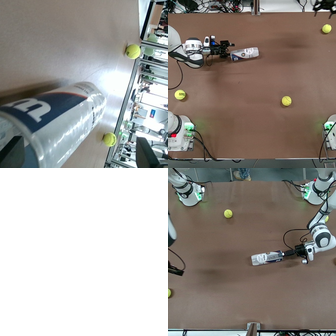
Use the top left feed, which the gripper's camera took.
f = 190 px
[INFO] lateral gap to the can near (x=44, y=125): 29 millimetres to the left
